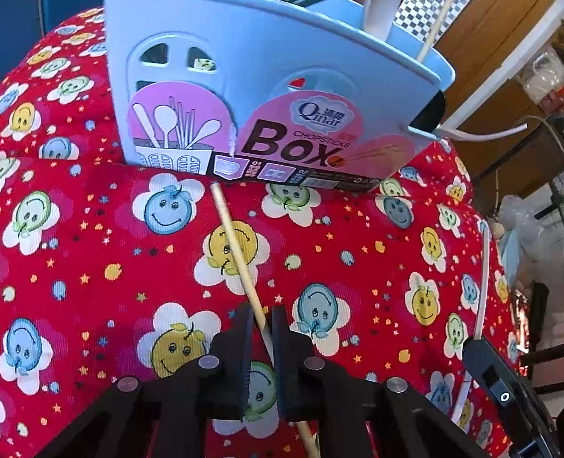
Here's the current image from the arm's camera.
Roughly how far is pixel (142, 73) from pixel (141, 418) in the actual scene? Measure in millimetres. 123 millimetres
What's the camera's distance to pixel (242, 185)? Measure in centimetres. 15.5 centimetres
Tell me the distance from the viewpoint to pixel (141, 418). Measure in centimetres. 5.3 centimetres
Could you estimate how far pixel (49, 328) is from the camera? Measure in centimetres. 8.2 centimetres
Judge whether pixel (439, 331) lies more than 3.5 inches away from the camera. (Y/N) Y
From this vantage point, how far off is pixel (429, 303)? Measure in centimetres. 16.3 centimetres
